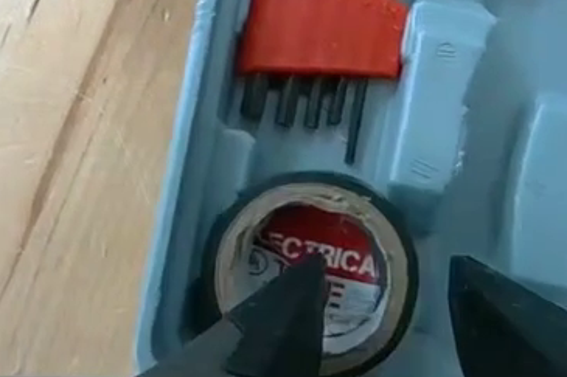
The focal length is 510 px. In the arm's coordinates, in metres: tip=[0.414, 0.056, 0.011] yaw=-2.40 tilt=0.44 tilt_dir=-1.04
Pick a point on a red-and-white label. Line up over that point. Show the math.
Red-and-white label: at (331, 235)
Spot straight below the gripper: (384, 274)
Offset right in the picture ~ -0.012 m
Offset up in the picture ~ 0.009 m
Picture right, in the arm's axes = (cos(yaw), sin(yaw)) = (cos(-2.40), sin(-2.40)) = (-0.737, -0.675)
Picture up, in the arm's axes = (-sin(yaw), cos(yaw)) = (0.675, -0.737)
Move = offset right * picture right + offset up * picture up = -0.012 * (-0.737, -0.675) + 0.009 * (0.675, -0.737) = (0.015, 0.001) m
Target = tip + move = (0.414, 0.056) + (0.015, 0.001) = (0.429, 0.057) m
Distance to move = sqrt(0.015**2 + 0.001**2) = 0.015 m
Lined up before moving (within 0.02 m)? 0.015 < 0.02, so yes
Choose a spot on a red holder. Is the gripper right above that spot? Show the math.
Red holder: at (322, 16)
Spot straight below the gripper: (384, 274)
Offset right in the picture ~ -0.014 m
Offset up in the picture ~ 0.055 m
Picture right, in the arm's axes = (cos(yaw), sin(yaw)) = (cos(-2.40), sin(-2.40)) = (-0.737, -0.675)
Picture up, in the arm's axes = (-sin(yaw), cos(yaw)) = (0.675, -0.737)
Move = offset right * picture right + offset up * picture up = -0.014 * (-0.737, -0.675) + 0.055 * (0.675, -0.737) = (0.047, -0.031) m
Target = tip + move = (0.414, 0.056) + (0.047, -0.031) = (0.461, 0.025) m
Distance to move = sqrt(0.047**2 + (-0.031)**2) = 0.056 m
Lined up (within 0.02 m)? 0.056 >= 0.02, so no
